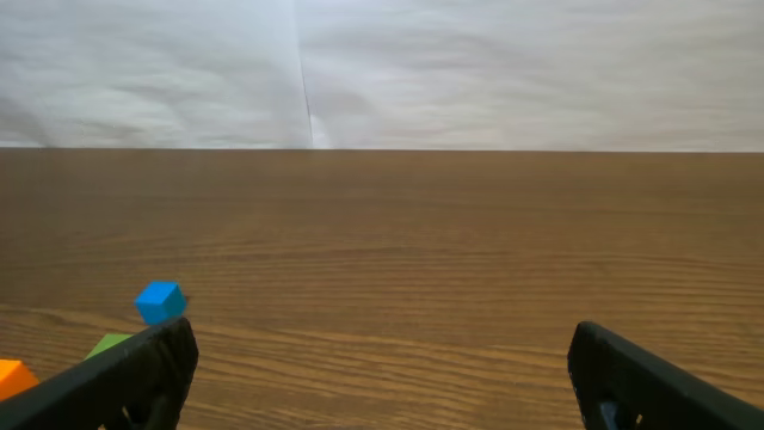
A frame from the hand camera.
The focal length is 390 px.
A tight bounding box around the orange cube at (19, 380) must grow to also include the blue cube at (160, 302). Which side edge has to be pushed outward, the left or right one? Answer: Right
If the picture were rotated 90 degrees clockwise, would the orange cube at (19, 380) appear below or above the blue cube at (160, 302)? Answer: Above
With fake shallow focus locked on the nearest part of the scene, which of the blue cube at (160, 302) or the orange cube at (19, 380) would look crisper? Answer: The orange cube
